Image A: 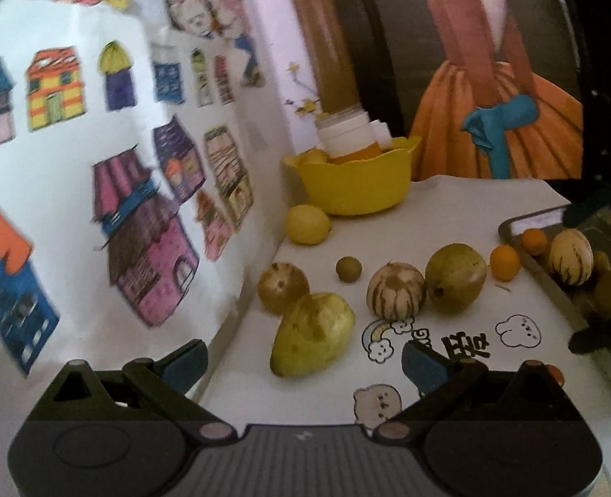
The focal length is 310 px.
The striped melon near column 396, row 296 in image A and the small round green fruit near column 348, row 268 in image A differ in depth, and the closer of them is the striped melon.
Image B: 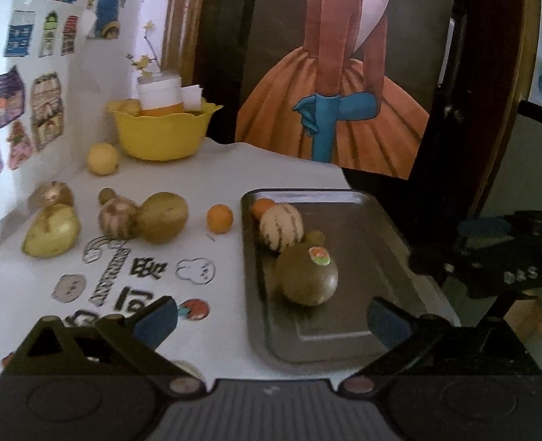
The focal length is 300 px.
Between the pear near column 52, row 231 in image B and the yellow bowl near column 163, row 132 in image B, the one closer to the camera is the pear.
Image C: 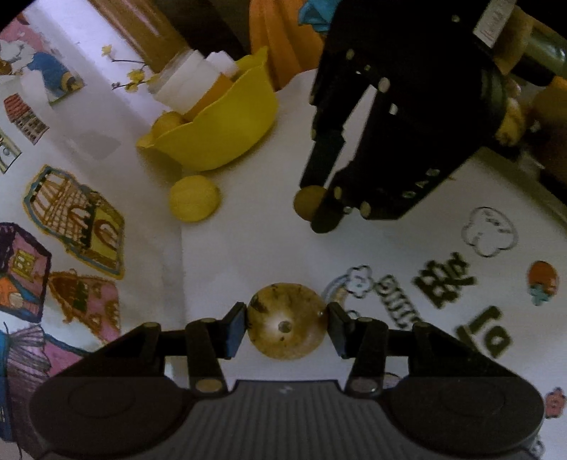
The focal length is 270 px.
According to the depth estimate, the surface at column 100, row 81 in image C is 29 cm from the camera.
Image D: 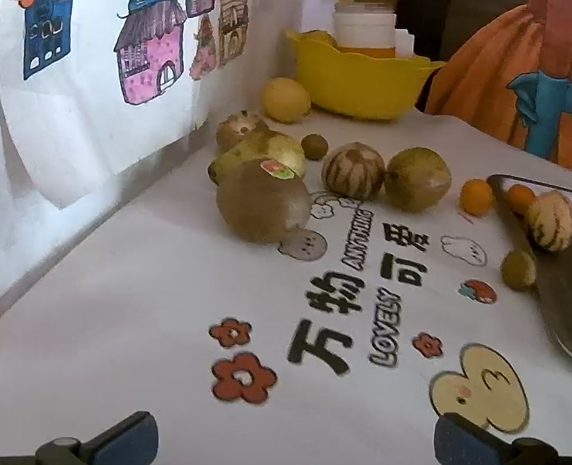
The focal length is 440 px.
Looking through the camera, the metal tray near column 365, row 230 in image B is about 40 cm away.
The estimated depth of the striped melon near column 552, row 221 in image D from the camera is 33 cm.
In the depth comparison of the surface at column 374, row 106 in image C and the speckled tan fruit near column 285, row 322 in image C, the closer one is the surface at column 374, row 106 in image C.
